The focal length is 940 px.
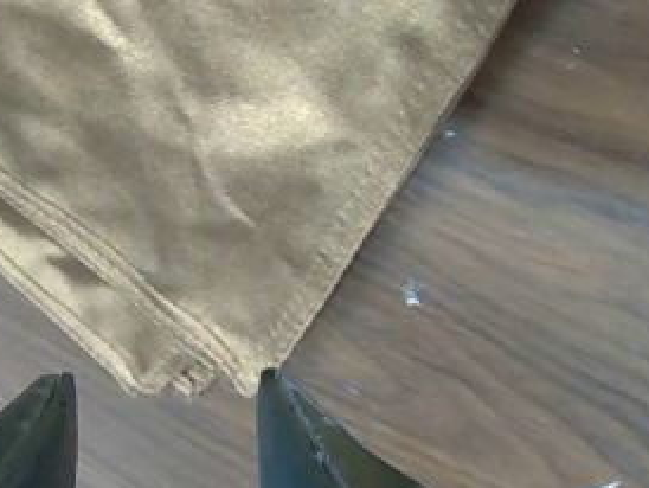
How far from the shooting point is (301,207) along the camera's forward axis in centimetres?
20.7

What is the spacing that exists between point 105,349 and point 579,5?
170mm

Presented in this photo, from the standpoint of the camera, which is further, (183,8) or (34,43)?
(34,43)

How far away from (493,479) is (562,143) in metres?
0.10

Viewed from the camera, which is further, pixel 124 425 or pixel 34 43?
pixel 124 425

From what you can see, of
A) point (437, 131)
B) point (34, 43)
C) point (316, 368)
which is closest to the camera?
point (437, 131)

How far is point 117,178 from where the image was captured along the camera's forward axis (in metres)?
0.23

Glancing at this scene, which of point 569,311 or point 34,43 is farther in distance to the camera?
point 34,43

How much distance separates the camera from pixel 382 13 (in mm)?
171

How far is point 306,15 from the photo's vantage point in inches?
7.03

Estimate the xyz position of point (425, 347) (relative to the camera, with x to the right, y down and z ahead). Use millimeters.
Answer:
(22, 24, 217)

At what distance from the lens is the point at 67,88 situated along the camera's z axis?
220mm

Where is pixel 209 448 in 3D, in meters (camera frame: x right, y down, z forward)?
(-0.035, 0.063, 0.284)

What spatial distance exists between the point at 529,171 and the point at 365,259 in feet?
0.15

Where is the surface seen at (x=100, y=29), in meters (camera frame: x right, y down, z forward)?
(-0.050, -0.048, 0.205)

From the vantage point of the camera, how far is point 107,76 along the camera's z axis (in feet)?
0.70

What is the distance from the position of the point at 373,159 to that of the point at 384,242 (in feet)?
0.07

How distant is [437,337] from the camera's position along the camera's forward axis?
0.21 metres

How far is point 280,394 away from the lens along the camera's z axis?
0.13 metres

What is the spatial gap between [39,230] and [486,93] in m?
0.14

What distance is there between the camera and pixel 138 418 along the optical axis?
29.4cm

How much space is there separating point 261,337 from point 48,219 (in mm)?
69

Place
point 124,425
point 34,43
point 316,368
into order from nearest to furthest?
1. point 34,43
2. point 316,368
3. point 124,425
